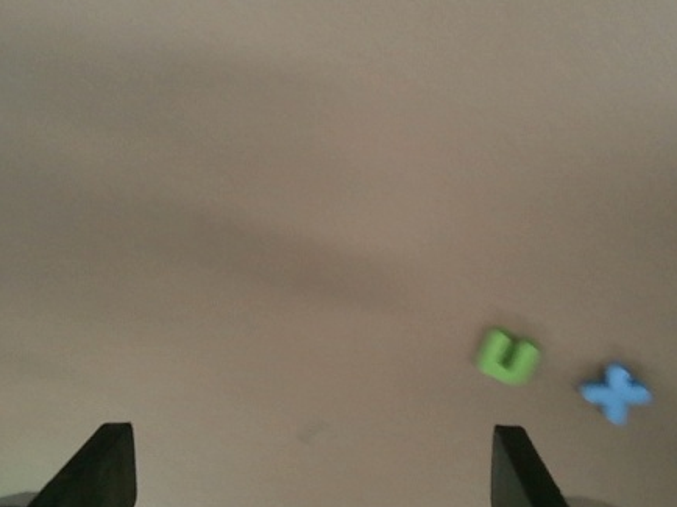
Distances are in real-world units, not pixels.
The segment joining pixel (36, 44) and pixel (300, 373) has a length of 223 mm.
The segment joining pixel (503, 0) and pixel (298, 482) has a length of 282 mm.
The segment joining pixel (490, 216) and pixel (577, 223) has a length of 40 mm.
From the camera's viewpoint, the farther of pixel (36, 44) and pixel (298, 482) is pixel (298, 482).
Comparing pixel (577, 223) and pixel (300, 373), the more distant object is pixel (300, 373).
